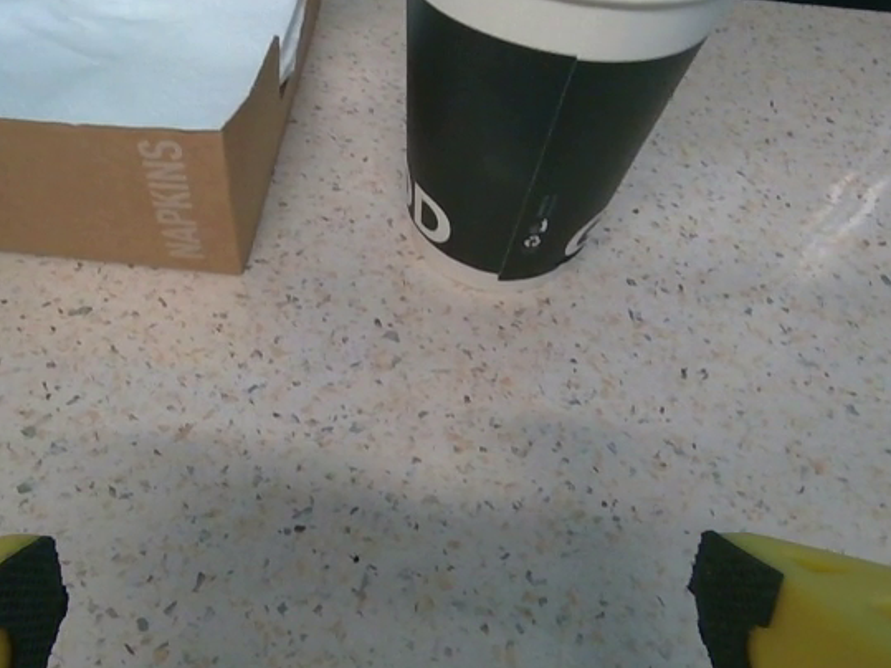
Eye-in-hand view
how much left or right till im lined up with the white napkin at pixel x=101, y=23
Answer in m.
left by 0.102 m

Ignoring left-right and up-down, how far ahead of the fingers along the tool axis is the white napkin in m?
0.199 m

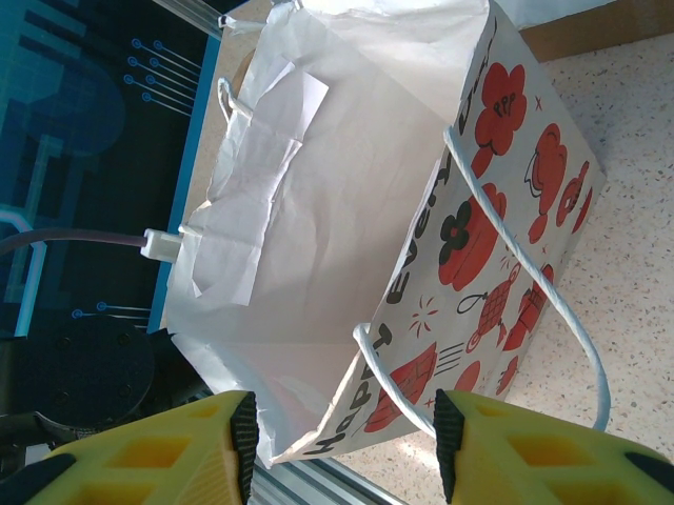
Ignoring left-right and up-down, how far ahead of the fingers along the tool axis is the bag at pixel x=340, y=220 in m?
0.230 m

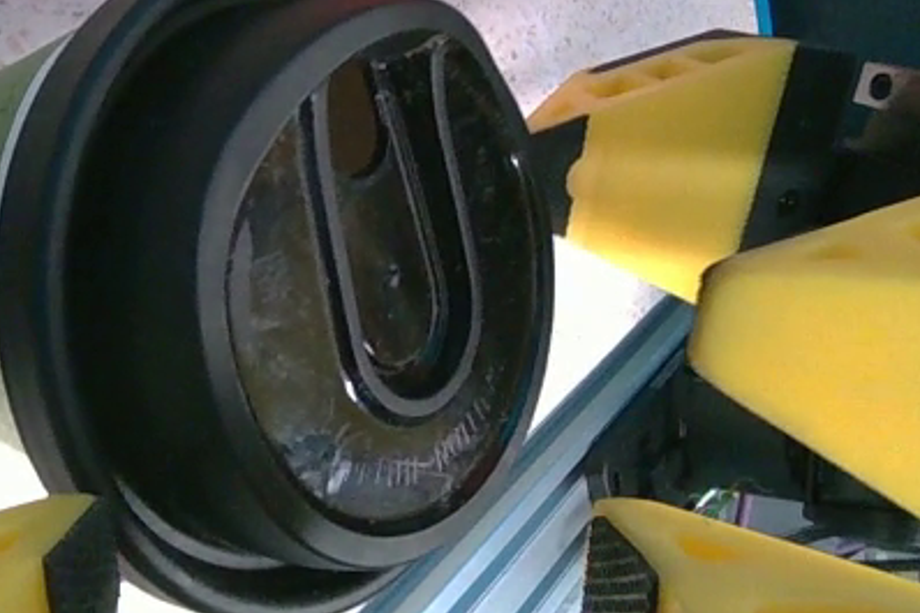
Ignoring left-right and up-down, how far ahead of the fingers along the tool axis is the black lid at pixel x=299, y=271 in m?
0.024 m

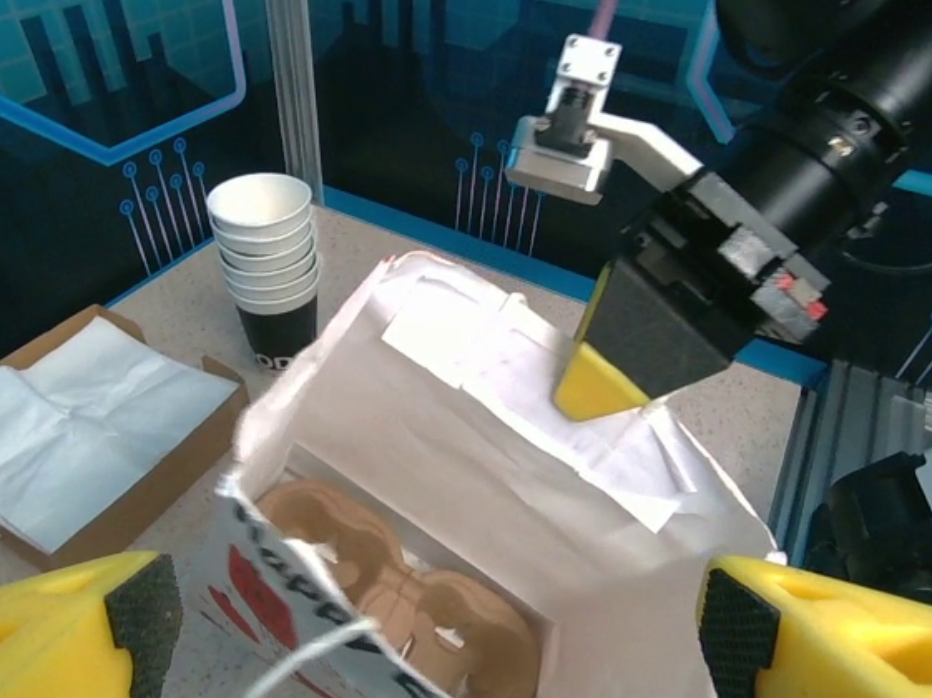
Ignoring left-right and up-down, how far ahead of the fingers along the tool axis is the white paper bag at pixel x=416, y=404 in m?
0.183 m

